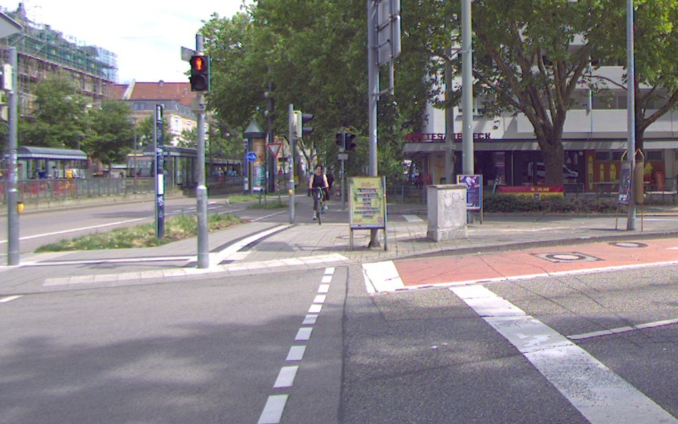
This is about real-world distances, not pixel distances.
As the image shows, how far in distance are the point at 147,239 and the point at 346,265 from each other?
604cm

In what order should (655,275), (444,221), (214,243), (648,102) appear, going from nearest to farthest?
(655,275) < (444,221) < (214,243) < (648,102)

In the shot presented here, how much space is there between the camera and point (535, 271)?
9.69 m

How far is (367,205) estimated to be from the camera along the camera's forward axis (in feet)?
38.8

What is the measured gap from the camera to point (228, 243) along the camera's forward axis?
13334mm

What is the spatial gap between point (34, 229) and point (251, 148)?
23844 mm

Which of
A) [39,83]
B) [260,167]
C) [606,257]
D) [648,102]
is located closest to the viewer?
[606,257]

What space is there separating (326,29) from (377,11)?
15.5m

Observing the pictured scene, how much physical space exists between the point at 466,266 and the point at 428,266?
0.58m

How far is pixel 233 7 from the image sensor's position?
236ft

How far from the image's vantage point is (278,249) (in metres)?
12.2

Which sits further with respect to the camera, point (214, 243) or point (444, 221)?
point (214, 243)

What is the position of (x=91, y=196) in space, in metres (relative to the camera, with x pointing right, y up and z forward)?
(-12.27, 0.86, 36.80)

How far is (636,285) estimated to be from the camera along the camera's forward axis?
26.2 ft

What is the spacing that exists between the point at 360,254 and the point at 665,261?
5.02m

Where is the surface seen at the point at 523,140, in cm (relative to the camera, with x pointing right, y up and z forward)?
(1144, 421, 4024)

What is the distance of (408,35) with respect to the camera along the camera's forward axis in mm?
25595

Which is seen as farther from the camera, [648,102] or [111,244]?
[648,102]

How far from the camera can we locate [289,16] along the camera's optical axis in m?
30.0

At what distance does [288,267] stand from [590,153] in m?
35.9

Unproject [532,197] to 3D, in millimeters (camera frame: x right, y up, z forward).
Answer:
(7216, 490, 24229)

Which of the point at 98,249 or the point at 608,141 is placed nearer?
the point at 98,249

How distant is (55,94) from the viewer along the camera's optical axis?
253 ft
